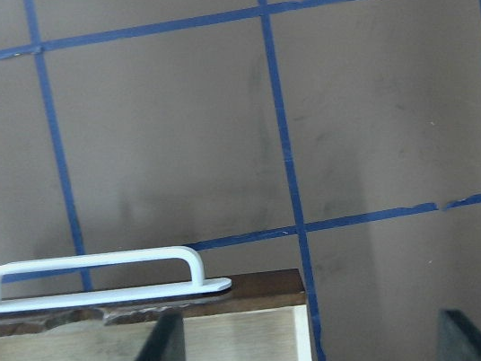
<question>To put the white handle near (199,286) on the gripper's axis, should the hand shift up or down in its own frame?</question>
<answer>Down.</answer>
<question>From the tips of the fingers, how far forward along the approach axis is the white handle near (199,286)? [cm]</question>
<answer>14.9 centimeters.</answer>
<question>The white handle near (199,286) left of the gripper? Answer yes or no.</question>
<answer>Yes.</answer>
